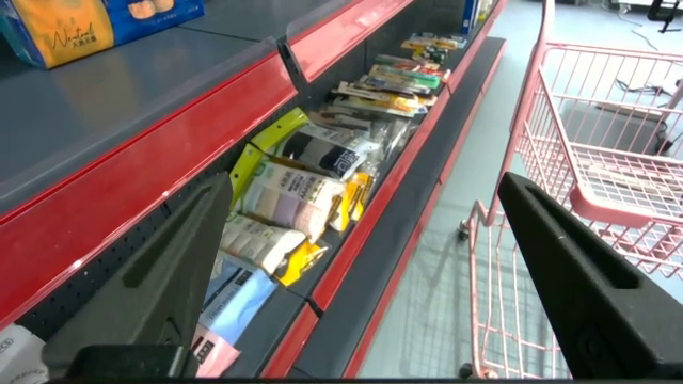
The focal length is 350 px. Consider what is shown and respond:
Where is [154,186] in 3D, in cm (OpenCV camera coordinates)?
(-11.2, -0.9, 21.6)

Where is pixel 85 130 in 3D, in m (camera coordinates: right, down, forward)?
(-0.143, -0.040, 0.199)

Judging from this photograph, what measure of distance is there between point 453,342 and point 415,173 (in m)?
0.603

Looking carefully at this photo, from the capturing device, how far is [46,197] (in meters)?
0.173

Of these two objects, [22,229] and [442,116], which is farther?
[442,116]

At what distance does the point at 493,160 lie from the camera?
161.6 centimetres

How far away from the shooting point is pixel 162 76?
25.0 centimetres

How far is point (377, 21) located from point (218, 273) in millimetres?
444

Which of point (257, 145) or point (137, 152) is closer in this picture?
point (137, 152)

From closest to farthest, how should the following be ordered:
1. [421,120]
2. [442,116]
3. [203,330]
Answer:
[203,330] < [421,120] < [442,116]

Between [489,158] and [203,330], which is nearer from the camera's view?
[203,330]

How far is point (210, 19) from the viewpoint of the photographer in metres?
0.349

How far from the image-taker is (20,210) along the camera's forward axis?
165 millimetres

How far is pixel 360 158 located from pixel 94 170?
546 mm

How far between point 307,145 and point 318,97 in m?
0.304

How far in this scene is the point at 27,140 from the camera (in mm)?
195

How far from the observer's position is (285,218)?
666 mm

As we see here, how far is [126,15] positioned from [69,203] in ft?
0.663

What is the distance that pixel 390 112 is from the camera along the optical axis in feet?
3.181

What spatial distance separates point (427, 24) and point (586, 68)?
1323 mm

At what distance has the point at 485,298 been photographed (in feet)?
3.675

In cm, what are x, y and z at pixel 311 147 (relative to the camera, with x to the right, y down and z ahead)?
(-5.6, -11.0, 72.9)

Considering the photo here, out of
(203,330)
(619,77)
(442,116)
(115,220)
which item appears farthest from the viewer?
(619,77)
